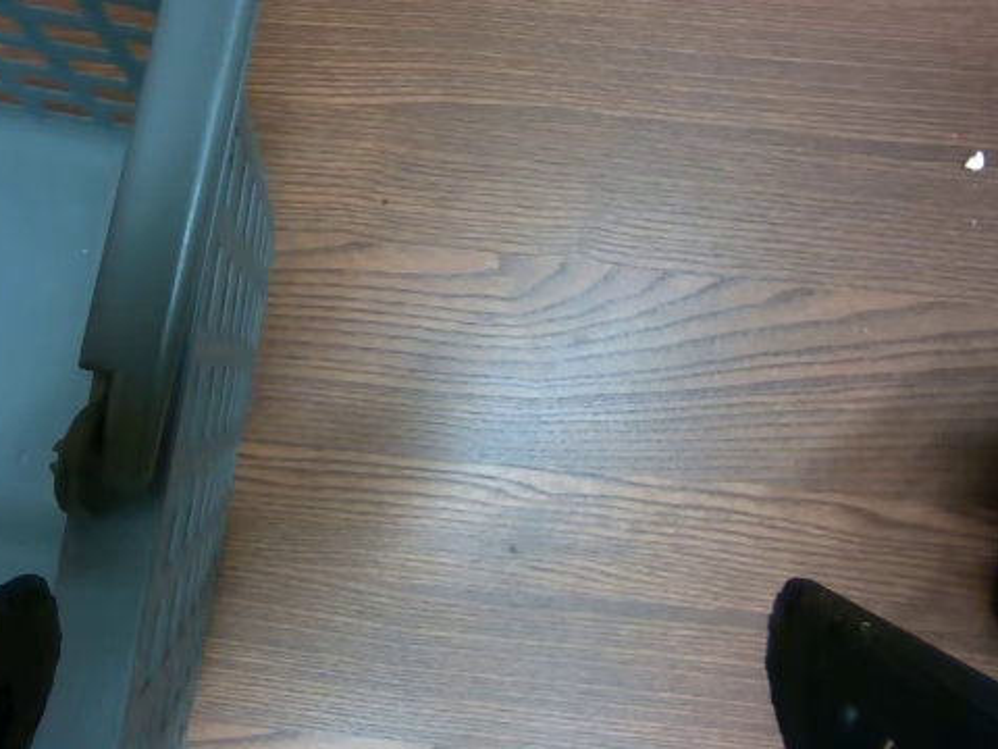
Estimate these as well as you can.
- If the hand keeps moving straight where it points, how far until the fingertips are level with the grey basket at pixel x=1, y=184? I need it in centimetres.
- That'd be 33 cm.
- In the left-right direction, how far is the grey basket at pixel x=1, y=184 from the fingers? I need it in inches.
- It's 9 in to the left.
